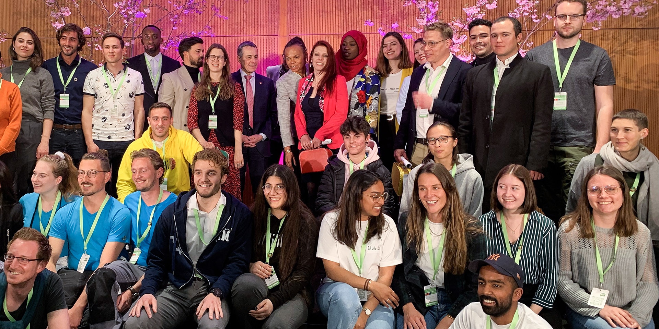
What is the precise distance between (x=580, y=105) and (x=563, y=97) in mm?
117

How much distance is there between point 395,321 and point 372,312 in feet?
0.58

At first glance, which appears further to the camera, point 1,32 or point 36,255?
point 1,32

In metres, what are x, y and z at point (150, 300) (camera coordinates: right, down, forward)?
(-0.99, 0.75, 3.15)

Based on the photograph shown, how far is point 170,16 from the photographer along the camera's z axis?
6996 millimetres

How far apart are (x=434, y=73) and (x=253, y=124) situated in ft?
5.26

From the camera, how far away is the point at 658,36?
6219mm

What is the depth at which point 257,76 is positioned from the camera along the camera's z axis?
5008mm

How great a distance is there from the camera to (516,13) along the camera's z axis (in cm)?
649

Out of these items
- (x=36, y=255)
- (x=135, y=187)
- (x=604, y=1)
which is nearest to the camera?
(x=36, y=255)

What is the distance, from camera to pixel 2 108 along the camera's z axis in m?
4.37

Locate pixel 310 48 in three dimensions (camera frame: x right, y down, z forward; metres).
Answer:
(-0.24, -1.41, 6.95)

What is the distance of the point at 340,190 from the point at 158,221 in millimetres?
1266

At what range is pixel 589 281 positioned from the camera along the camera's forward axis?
3.13m

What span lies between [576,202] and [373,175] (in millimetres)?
1302

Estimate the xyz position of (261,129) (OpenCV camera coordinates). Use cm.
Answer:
(-58, -30, 489)

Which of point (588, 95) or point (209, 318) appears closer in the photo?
point (209, 318)

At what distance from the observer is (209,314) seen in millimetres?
3105

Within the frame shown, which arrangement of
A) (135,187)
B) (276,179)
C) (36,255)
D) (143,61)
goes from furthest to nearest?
(143,61) → (135,187) → (276,179) → (36,255)

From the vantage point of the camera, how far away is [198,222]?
3404mm

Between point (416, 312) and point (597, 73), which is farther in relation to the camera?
point (597, 73)

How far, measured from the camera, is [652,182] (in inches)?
135

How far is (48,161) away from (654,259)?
3.82 metres
